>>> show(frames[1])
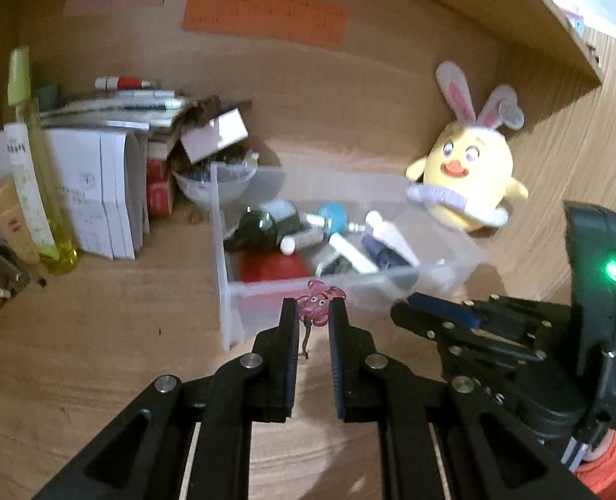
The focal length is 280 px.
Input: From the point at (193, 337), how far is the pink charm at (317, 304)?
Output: 13.2 centimetres
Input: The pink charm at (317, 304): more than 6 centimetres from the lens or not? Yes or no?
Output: yes
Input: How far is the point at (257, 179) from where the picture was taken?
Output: 29.0 centimetres
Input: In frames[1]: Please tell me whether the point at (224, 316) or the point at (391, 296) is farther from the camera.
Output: the point at (391, 296)
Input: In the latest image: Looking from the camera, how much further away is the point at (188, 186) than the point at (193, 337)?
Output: 8.0 centimetres
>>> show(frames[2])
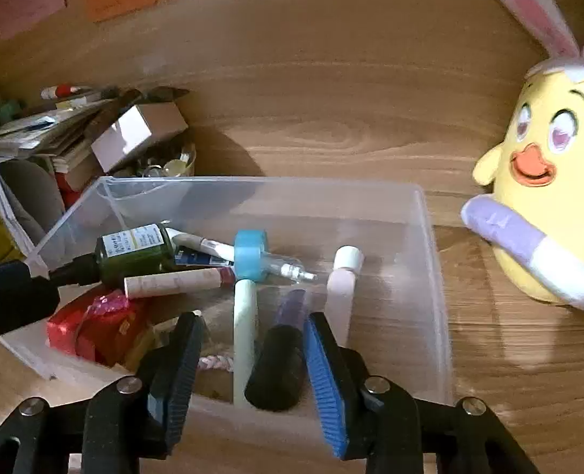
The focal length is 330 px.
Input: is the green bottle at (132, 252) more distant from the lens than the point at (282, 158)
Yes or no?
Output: no
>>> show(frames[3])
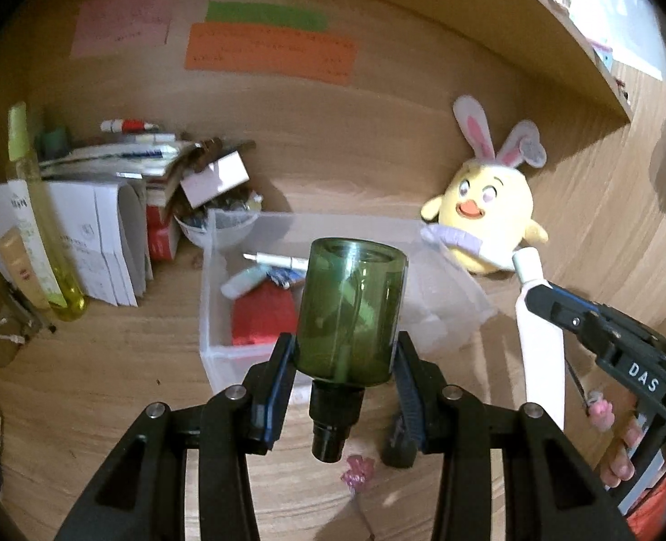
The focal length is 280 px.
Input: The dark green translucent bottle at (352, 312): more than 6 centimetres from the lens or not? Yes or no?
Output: yes
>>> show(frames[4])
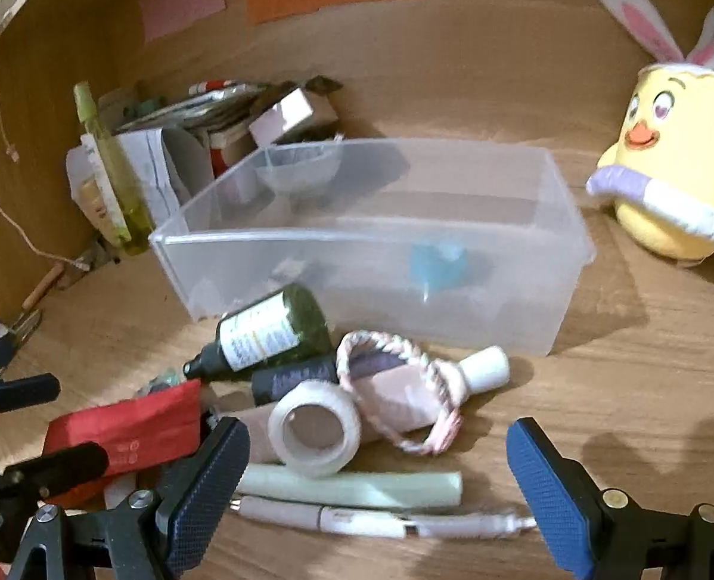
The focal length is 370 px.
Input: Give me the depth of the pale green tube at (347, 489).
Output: 14.0 centimetres
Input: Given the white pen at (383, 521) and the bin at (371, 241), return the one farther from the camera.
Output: the bin
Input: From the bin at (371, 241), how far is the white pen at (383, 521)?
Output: 12.6 centimetres
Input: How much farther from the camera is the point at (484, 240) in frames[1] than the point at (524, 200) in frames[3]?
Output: 10.8 centimetres
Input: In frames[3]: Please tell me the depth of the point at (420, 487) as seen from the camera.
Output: 16.6 centimetres
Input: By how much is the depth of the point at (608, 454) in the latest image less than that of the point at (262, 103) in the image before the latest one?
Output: 15.6 centimetres
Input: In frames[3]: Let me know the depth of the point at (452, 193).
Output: 39.8 centimetres
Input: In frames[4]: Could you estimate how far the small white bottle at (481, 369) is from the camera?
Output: 17.2 centimetres
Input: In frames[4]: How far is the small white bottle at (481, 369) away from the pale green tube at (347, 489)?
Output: 8.6 centimetres
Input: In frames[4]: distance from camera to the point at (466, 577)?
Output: 11.0 centimetres
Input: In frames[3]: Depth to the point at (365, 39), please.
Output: 26.2 centimetres
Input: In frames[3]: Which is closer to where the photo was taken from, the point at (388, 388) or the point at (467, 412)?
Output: the point at (467, 412)
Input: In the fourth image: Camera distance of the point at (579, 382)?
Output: 17.4 centimetres
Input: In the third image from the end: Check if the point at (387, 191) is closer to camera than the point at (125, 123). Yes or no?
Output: yes
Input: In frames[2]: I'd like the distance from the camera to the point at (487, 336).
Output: 20.1 centimetres
